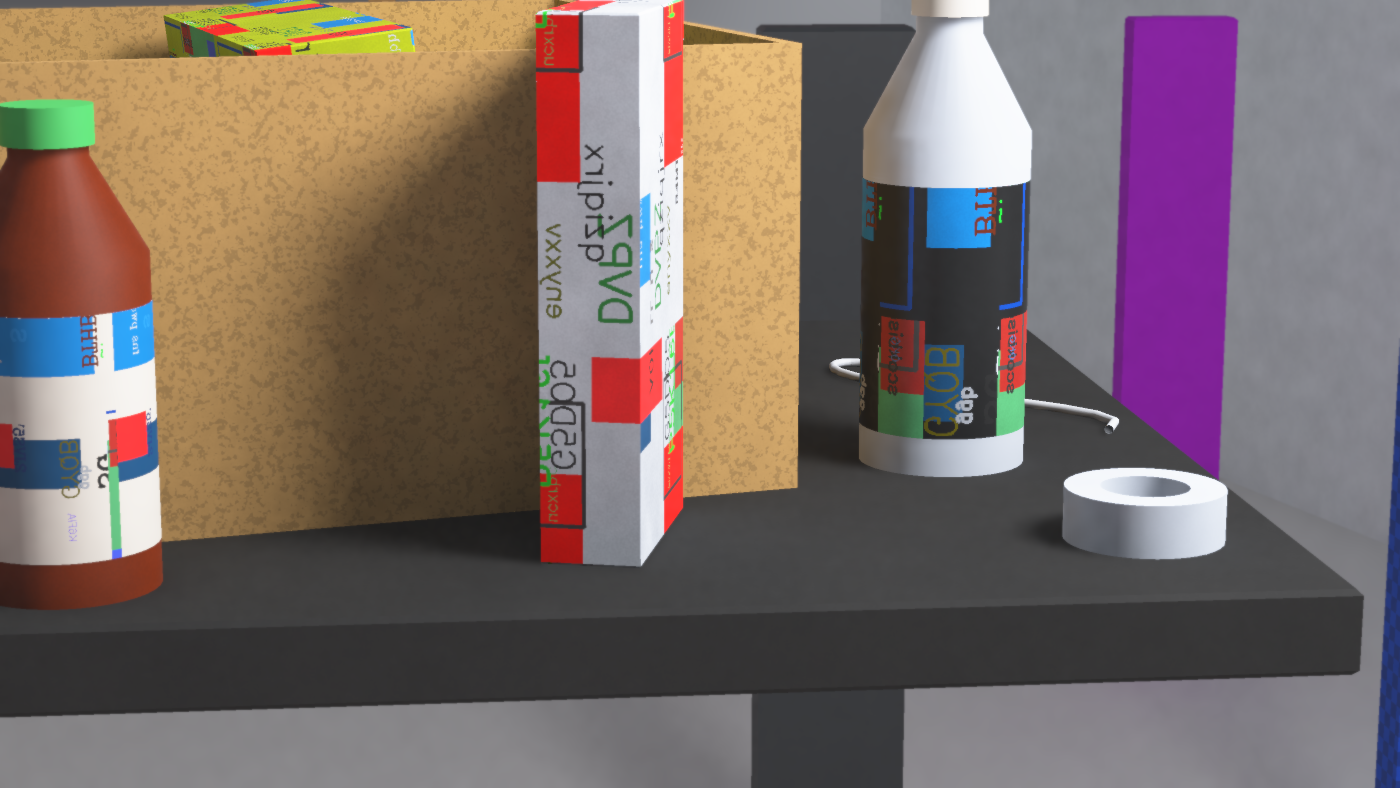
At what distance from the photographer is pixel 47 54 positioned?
1196 millimetres

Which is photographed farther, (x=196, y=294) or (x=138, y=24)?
(x=138, y=24)

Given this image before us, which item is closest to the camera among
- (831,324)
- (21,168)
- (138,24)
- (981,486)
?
(21,168)

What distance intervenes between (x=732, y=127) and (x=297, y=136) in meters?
0.163

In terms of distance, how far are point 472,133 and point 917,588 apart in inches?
9.09

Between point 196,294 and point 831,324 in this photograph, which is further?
point 831,324

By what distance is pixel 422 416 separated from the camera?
979mm

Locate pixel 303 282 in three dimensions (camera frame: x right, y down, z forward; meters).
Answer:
(-0.140, -0.040, 0.955)

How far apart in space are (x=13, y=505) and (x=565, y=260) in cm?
19.7

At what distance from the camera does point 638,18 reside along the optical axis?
0.883 metres

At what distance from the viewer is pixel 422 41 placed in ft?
4.110

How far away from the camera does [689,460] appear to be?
3.343ft

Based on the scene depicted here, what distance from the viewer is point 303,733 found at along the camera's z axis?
11.237 ft

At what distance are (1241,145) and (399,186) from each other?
3.868 m

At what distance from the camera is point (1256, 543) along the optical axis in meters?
0.956

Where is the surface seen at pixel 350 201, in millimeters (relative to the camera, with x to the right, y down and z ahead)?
(-124, -68, 955)

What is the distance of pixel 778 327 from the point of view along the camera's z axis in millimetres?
1021
